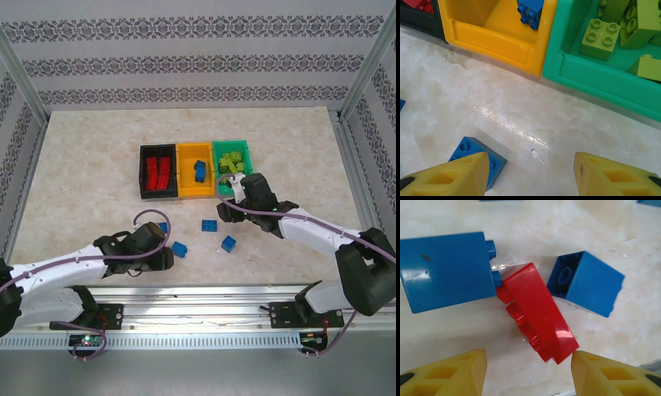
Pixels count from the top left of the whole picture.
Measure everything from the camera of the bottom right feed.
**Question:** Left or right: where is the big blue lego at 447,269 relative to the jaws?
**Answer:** The answer is left.

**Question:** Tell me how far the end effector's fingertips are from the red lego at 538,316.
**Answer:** Around 2.5 centimeters to the red lego at 538,316.

